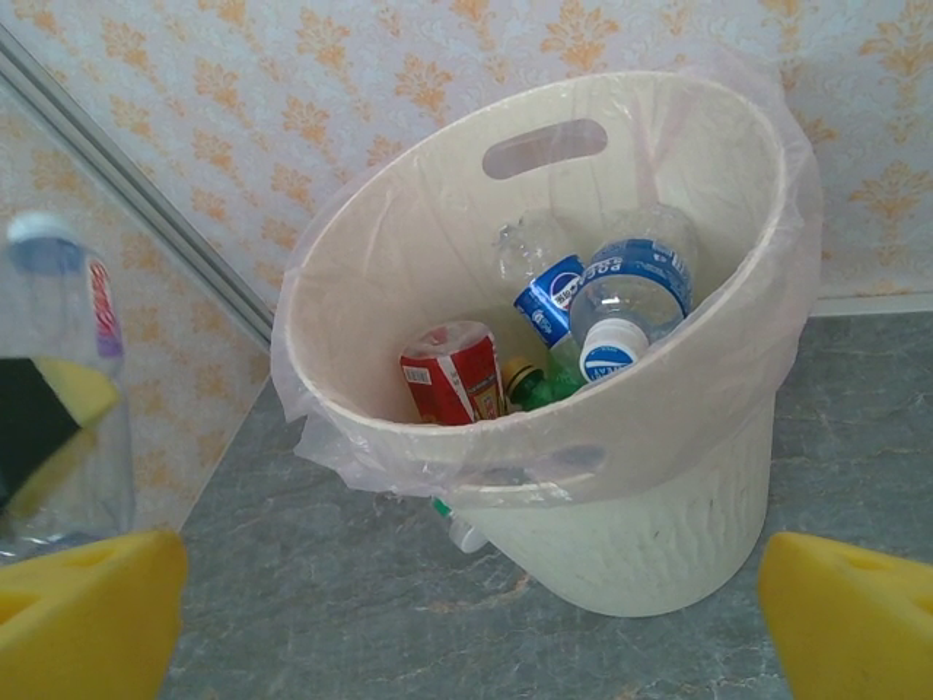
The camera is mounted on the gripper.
The correct sideways move for the gripper to avoid the large round cream-beige plastic bin @ (659, 516) is to the left.
Answer: to be horizontally centred in the photo, the blue-topped bottle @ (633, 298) moves left.
The large round cream-beige plastic bin @ (659, 516) is the target; the vertical direction the blue-topped bottle needs to travel in the image is down.
